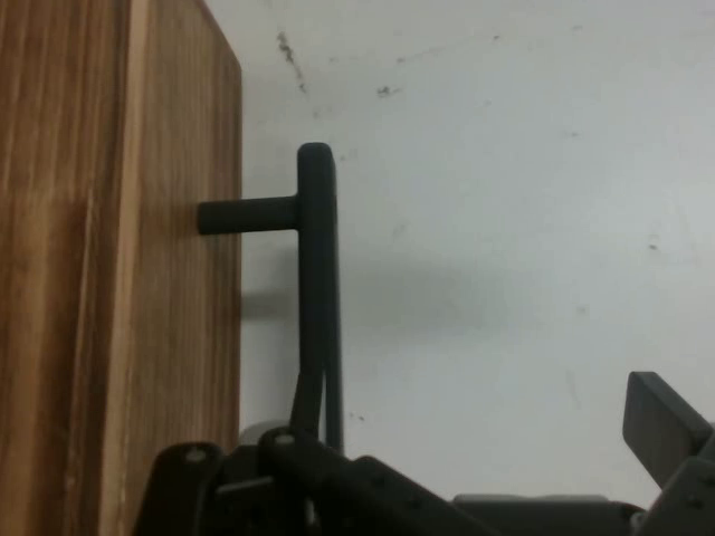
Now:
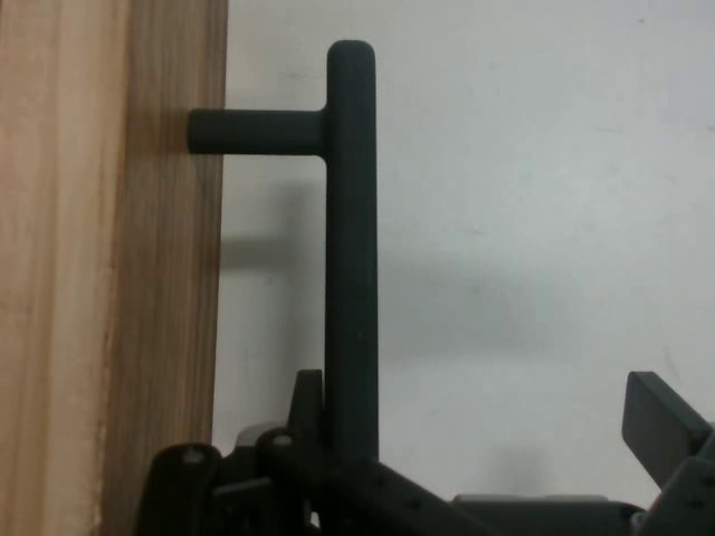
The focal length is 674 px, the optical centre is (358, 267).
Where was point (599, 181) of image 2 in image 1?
out of view
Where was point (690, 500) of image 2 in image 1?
on the gripper
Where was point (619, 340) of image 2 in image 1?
out of view
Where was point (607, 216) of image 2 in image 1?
out of view
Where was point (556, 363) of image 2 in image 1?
out of view
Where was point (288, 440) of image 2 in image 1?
on the gripper
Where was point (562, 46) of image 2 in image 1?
out of view
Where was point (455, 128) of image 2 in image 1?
out of view
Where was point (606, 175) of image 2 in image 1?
out of view
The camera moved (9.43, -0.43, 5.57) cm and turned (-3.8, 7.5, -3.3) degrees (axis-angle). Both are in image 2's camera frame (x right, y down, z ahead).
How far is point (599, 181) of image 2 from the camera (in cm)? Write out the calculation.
Match in image 1: out of view, so can't triangulate
Estimated depth ≈ 27.3 cm
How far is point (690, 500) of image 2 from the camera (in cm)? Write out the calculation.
Match in image 1: it moves with the camera, so can't triangulate
Estimated depth ≈ 10.4 cm
